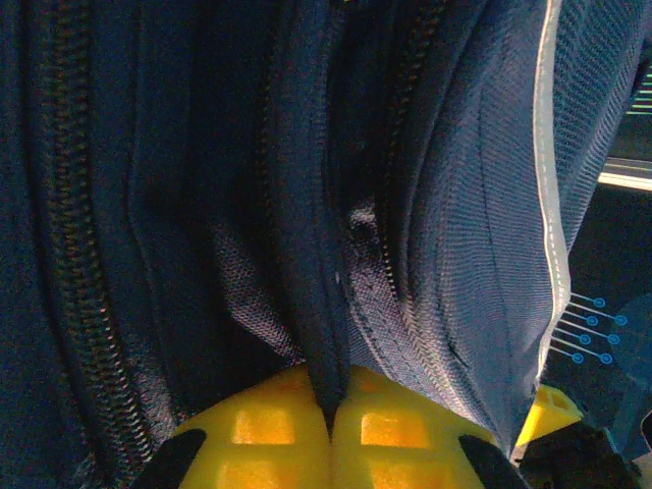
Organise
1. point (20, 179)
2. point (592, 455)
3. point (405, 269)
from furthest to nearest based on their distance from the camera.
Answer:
point (592, 455) > point (405, 269) > point (20, 179)

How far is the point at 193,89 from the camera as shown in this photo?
2.93 inches

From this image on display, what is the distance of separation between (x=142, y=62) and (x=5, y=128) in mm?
24

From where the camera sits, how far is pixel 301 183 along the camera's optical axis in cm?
7.0

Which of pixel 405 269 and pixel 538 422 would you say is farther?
pixel 538 422

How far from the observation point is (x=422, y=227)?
85 mm

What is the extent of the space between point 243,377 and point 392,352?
0.125ft

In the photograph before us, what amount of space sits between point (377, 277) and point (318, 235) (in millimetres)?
25

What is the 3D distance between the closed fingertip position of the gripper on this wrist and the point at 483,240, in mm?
52

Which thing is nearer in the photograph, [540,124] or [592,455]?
[540,124]

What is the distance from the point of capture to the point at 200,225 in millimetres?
82

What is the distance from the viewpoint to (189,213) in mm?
81

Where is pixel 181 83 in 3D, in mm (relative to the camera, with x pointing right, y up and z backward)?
(-27, 30, -73)

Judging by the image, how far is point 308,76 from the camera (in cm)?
6.8

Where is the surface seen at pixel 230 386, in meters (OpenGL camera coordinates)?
(-0.023, -0.034, -0.095)

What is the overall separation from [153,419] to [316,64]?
0.270 ft

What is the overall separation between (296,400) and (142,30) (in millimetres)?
70

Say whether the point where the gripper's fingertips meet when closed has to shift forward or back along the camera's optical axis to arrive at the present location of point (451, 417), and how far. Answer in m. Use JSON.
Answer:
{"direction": "back", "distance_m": 0.025}

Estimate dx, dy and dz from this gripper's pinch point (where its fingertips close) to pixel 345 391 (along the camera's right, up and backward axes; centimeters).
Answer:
(0.3, 0.6, 1.7)

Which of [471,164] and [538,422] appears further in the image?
[538,422]

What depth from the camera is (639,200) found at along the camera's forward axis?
74.8 cm

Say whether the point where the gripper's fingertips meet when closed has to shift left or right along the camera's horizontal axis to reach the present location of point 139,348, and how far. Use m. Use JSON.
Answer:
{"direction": "left", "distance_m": 0.041}

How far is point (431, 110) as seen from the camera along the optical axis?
0.251ft

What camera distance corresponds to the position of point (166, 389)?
8.9cm

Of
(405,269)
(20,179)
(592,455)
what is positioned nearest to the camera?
(20,179)

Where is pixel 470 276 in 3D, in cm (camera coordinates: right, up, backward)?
(3.6, -0.8, -10.0)

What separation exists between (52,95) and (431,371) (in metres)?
0.104
